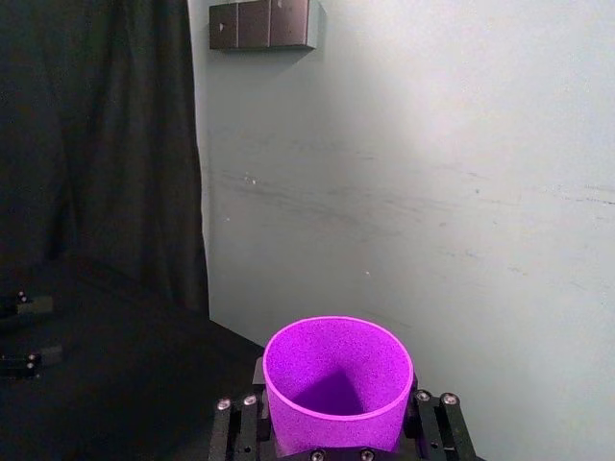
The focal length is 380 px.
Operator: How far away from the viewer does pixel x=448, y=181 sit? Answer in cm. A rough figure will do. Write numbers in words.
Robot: sixty-six centimetres
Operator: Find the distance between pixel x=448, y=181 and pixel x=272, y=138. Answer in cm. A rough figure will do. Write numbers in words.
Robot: forty centimetres
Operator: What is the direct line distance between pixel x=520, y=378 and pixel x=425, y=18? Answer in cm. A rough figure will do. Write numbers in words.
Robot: sixty-four centimetres
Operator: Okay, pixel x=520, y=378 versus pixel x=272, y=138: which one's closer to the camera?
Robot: pixel x=520, y=378
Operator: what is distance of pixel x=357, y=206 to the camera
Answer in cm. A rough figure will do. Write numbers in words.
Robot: seventy-seven centimetres
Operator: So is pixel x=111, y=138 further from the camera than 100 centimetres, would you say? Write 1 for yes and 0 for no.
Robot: 0
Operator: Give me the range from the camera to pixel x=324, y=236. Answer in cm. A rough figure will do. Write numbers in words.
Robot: eighty-three centimetres
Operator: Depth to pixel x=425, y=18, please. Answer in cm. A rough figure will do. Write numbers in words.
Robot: sixty-two centimetres
